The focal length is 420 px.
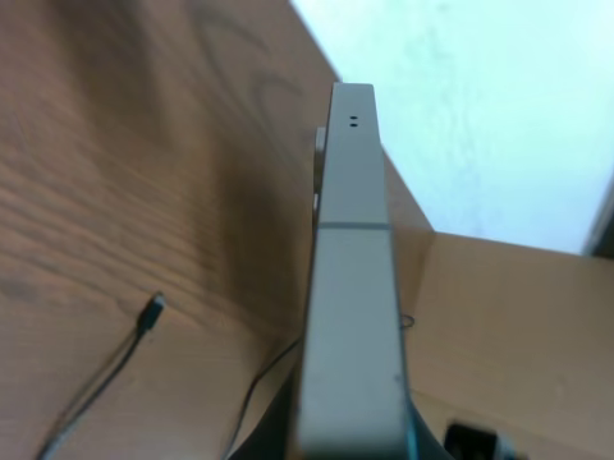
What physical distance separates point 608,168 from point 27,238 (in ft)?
2.211

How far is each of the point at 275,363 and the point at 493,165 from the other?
17.88 inches

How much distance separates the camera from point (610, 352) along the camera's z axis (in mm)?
803

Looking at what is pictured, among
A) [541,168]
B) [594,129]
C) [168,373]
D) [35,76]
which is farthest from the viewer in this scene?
[541,168]

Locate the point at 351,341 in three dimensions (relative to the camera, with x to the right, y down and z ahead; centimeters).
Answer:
(0.8, 2.0, 7.3)

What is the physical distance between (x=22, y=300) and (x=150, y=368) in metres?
0.130

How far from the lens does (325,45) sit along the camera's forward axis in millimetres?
497

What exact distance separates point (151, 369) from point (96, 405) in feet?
0.162

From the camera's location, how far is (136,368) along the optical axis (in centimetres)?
36.3

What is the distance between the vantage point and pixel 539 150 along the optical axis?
563mm

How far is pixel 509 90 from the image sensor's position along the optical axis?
1.518 ft

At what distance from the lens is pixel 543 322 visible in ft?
2.903

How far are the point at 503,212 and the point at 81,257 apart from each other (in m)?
0.770

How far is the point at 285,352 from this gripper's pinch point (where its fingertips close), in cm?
48.6

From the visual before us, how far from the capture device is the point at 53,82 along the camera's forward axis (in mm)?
272

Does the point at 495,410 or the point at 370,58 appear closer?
the point at 370,58

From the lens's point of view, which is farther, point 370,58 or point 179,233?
point 370,58

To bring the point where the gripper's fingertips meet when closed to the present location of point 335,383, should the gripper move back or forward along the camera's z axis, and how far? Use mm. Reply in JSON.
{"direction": "back", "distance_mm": 27}

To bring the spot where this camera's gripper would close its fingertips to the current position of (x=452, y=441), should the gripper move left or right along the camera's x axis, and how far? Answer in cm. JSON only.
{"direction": "right", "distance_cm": 9.6}

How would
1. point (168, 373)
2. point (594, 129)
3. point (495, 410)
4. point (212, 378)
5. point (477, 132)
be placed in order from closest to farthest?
point (168, 373)
point (212, 378)
point (594, 129)
point (477, 132)
point (495, 410)

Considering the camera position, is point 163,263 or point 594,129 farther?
point 594,129

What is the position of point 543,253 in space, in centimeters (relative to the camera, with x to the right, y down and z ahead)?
(55.8, 5.6, 93.2)

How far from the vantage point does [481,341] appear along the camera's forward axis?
93.7 cm

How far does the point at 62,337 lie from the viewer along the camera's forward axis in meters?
0.305

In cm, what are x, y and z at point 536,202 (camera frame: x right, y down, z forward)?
(42.6, -5.1, 73.3)

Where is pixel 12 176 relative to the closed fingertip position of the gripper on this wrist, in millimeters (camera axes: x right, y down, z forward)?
(-183, -65, 168)

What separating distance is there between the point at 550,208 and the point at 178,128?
2.236 ft
